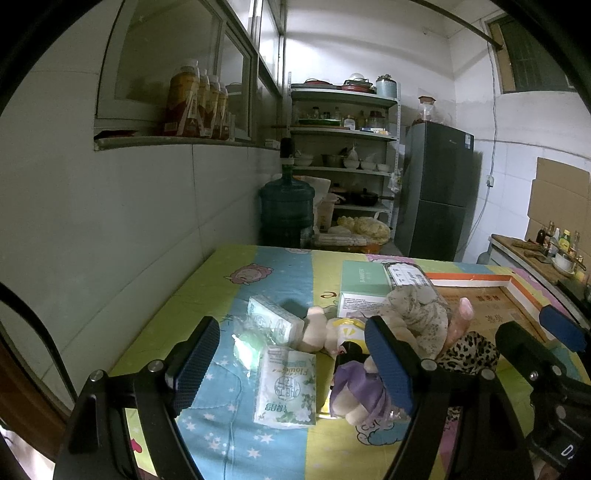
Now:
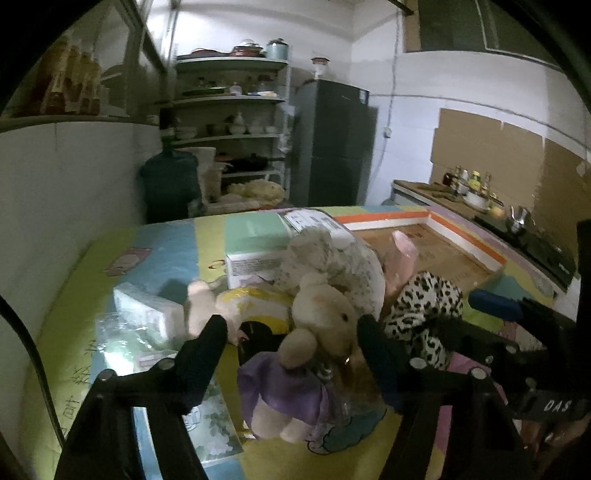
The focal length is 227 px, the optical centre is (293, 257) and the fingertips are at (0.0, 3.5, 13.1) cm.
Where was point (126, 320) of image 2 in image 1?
[256, 321]
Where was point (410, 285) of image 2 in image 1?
[462, 340]
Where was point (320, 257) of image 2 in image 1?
[406, 307]
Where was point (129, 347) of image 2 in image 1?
[259, 340]
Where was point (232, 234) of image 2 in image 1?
[347, 276]
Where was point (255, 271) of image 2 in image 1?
[359, 308]
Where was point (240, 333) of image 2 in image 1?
[341, 347]
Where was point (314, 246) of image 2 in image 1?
[404, 299]
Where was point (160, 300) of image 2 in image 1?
[288, 314]
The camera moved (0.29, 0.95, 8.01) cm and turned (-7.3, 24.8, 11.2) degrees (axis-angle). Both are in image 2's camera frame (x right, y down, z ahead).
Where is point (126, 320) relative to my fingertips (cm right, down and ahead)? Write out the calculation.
Match in image 1: (256, 321)
Lens distortion: too large to triangulate
Depth ~ 14.8 cm
Right of the camera ~ -14.1 cm
Down from the camera ~ 5.3 cm
Offset = (right, down, depth) - fingertips = (-14.1, 5.3, 14.8) - (0.0, 3.5, 13.1) = (-14.1, 1.8, 1.7) cm
Would the fingertips close on that exact spot? no
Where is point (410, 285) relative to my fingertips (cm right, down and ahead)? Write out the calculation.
Match in image 1: (462, 340)
Lens distortion: too large to triangulate
Depth ~ 15.0 cm
Right of the camera ~ 8.6 cm
Down from the camera ~ 2.0 cm
Offset = (right, down, depth) - fingertips = (8.6, 2.0, 15.0) - (0.0, 3.5, 13.1) = (8.6, -1.5, 1.9) cm
Would the fingertips close on that exact spot? no
